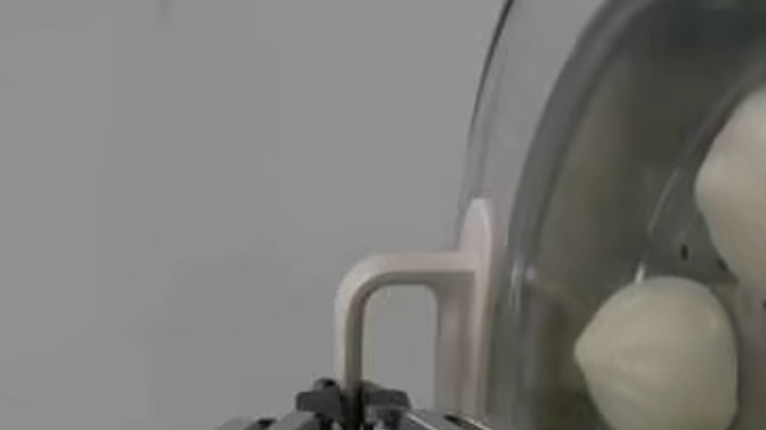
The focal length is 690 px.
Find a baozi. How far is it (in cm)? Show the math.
Position in the image: (660, 363)
Endpoints: (591, 393), (736, 345)
Size in pixels = √((736 − 591)² + (393 − 345)²) = 153 px
Actual size ≈ 6.0 cm
Depth = focal length × actual size / size in pixels = 690 × 6.0 / 153 = 27.1 cm
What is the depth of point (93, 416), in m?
0.594
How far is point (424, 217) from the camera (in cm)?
56.3
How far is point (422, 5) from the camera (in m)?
0.542
